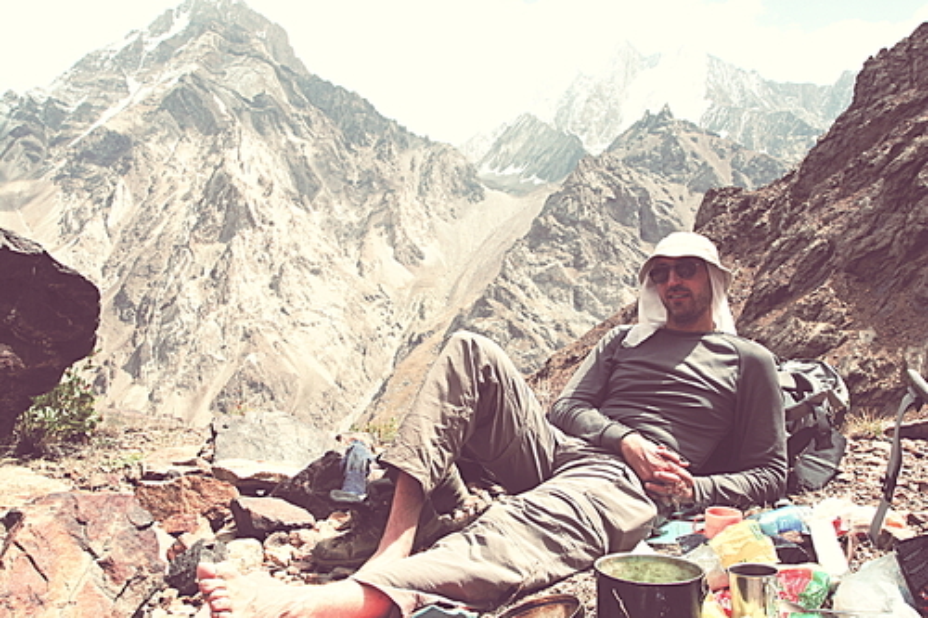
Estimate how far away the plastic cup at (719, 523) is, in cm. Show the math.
Endpoints: (702, 532), (740, 510)
Physical span ≈ 21.2 cm
Span in the image = sqrt((740 - 702)^2 + (532 - 510)^2) = 44 px
Focal length ≈ 680 px
Distance = focal length * physical span / span in the image = 680 * 21.2 / 44 = 327.6 cm
